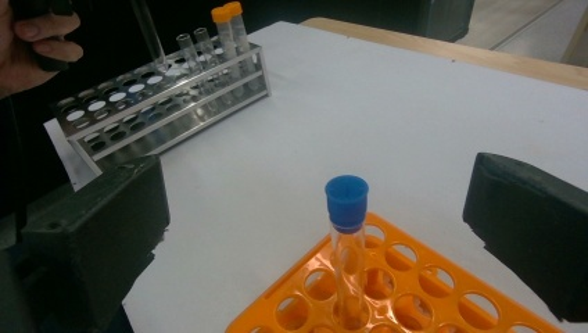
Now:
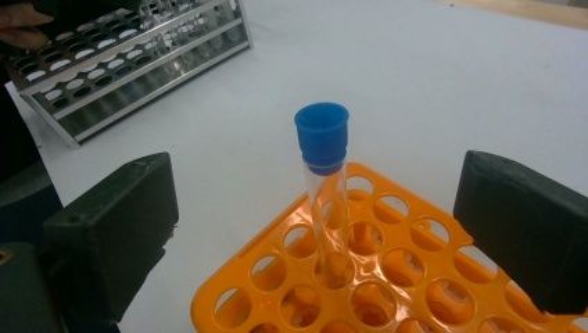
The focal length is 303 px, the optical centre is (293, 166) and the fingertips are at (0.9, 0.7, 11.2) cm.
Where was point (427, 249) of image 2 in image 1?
[434, 295]
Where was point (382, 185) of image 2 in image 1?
[392, 234]
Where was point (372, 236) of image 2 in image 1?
[384, 280]
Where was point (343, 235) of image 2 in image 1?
[359, 280]
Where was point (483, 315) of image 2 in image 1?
out of view
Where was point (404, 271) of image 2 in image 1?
[413, 314]
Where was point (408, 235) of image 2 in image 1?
[417, 281]
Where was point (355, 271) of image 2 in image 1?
[370, 314]
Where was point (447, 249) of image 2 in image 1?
[452, 295]
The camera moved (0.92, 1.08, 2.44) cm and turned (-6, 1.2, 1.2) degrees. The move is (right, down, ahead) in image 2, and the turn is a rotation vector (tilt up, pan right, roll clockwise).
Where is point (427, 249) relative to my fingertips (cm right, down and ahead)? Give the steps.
Same point in image 1: (434, 295)
Lens distortion: small
Corrected for the turn = (434, 295) rotated by (6, -1.2, -1.2) degrees = (424, 255)
Disparity in y = 255 - 249 = 6 px, too small to triangulate
Estimated depth ~ 14.6 cm
Right of the camera = (x - centre x) * depth / focal length = (427 - 293) * 14.6 / 303 = 6.5 cm
Down from the camera = (y - centre y) * depth / focal length = (249 - 166) * 14.6 / 303 = 4.0 cm
Offset = (right, down, depth) - fingertips = (6.5, 4.0, 14.6) - (0.9, 0.7, 11.2) = (5.6, 3.3, 3.4) cm
Between the fingers? no
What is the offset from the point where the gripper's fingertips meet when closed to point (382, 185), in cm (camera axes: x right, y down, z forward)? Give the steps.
Same point in image 1: (392, 234)
Lens distortion: small
Corrected for the turn = (392, 234) rotated by (6, -1.2, -1.2) degrees = (384, 199)
Disparity in y = 199 - 185 = 14 px
Pixels from centre = 199 - 166 = 33 px
Depth = (focal length * move down - pixels from centre * move ahead) / disparity = (303 * 1.08 - 33 * 2.44) / 14 = (327.24 - 80.52) / 14 = 246.72 / 14 = 17.6 cm
Right of the camera = (x - centre x) * depth / focal length = (382 - 293) * 17.6 / 303 = 5.2 cm
Down from the camera = (y - centre y) * depth / focal length = (185 - 166) * 17.6 / 303 = 1.1 cm
Offset = (right, down, depth) - fingertips = (5.2, 1.1, 17.6) - (0.9, 0.7, 11.2) = (4.3, 0.4, 6.4) cm
Between the fingers? no
